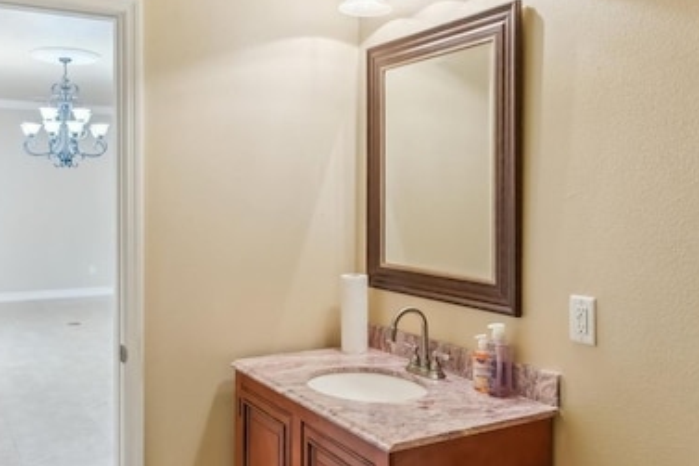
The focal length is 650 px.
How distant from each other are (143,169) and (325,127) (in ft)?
2.39

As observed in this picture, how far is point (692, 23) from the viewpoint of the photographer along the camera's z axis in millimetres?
1467

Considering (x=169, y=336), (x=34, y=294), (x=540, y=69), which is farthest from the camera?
(x=34, y=294)

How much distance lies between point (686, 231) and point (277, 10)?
5.14ft

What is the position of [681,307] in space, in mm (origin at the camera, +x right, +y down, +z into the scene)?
(723, 162, 1496)

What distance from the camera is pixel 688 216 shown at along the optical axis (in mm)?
1478

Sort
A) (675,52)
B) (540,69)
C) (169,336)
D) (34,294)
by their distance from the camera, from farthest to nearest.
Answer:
1. (34,294)
2. (169,336)
3. (540,69)
4. (675,52)

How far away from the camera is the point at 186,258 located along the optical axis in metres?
2.22

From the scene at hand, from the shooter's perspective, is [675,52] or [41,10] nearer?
[675,52]

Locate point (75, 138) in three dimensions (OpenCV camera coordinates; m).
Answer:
(-2.89, -1.00, 6.67)

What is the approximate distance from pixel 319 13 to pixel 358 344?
1.25 metres

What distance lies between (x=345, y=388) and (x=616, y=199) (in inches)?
40.3

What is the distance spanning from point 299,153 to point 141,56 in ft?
2.18

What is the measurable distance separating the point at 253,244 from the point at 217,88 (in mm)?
569

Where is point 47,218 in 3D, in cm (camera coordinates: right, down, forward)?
(-416, -20, 870)

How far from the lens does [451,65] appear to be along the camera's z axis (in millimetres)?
2085

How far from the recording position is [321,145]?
250 centimetres

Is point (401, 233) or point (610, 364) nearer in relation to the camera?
point (610, 364)

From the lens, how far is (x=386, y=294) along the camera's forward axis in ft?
7.96

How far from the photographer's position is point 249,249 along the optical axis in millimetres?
2353

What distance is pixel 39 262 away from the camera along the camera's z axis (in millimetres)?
8744

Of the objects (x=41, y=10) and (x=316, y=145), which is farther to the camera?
(x=316, y=145)

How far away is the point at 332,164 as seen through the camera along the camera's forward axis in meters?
2.53
